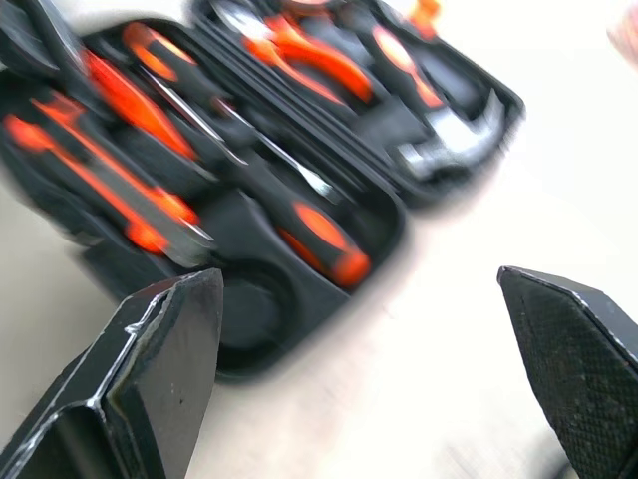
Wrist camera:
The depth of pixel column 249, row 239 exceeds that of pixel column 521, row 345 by 11.5 centimetres.
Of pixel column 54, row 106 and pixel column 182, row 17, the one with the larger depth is pixel column 182, row 17.
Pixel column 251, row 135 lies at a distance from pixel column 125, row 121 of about 7.4 centimetres.
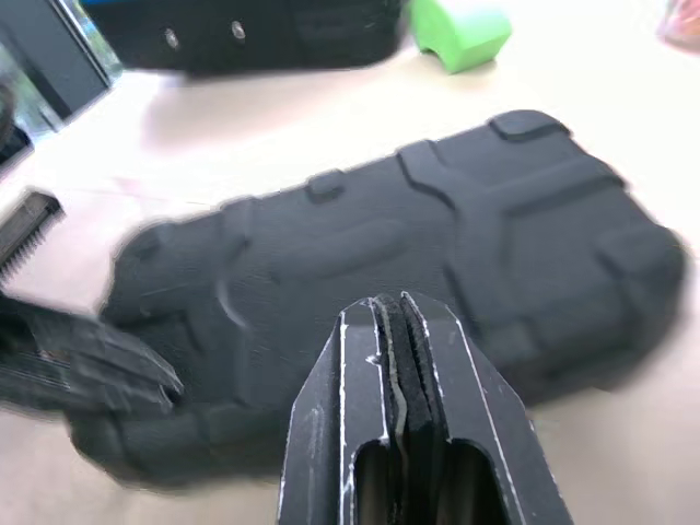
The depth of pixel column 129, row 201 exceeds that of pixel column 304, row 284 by 18.6 centimetres.
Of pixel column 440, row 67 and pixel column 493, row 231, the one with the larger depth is pixel column 440, row 67.
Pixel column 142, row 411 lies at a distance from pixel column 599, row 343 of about 14.1 centimetres.
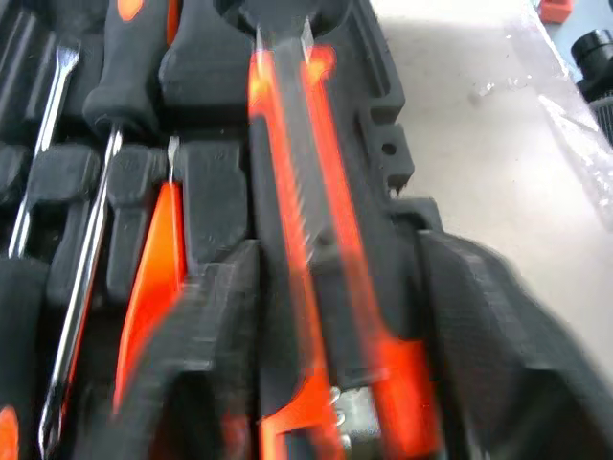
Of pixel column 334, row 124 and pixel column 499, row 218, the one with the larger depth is pixel column 499, row 218.
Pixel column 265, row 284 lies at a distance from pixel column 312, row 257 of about 1.4 centimetres.
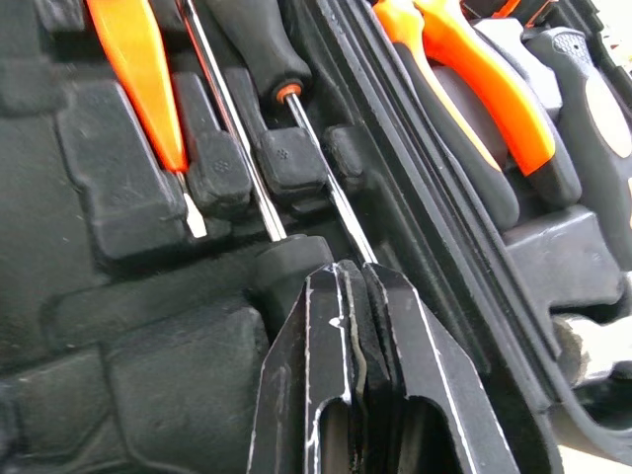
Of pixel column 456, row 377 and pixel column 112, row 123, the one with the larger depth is pixel column 112, row 123.
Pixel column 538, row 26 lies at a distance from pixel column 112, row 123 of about 20.4 centimetres.
